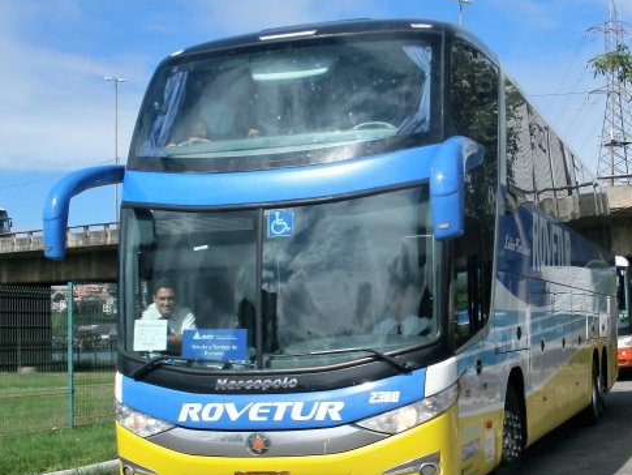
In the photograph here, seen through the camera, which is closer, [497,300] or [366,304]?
[366,304]

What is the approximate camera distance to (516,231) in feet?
32.0

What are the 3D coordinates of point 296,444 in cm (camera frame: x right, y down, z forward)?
(-14, 146, 693)

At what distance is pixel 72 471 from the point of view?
35.1 ft

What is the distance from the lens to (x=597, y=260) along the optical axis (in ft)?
54.4

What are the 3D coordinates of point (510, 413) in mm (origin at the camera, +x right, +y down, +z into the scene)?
(1851, 1671, 9346)

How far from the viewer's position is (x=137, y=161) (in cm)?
799

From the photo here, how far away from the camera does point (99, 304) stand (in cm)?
1536

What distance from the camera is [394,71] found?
7.81 metres

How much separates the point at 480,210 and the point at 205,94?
2459mm

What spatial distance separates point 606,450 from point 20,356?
895 centimetres

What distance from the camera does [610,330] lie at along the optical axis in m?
17.8

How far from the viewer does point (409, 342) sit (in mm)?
7026

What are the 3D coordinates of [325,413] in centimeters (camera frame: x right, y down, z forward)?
(6, 123, 688)

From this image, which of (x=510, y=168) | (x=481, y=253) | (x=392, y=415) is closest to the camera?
(x=392, y=415)

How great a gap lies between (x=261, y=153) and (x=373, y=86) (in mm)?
1026

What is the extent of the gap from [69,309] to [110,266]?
30.4 m

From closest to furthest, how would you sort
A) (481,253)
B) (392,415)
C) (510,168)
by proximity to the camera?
1. (392,415)
2. (481,253)
3. (510,168)

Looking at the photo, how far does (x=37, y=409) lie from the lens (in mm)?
15381

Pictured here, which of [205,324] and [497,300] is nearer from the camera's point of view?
[205,324]

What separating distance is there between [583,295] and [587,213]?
4.25 feet

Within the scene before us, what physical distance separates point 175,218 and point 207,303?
2.39ft

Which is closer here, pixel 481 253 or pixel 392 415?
pixel 392 415
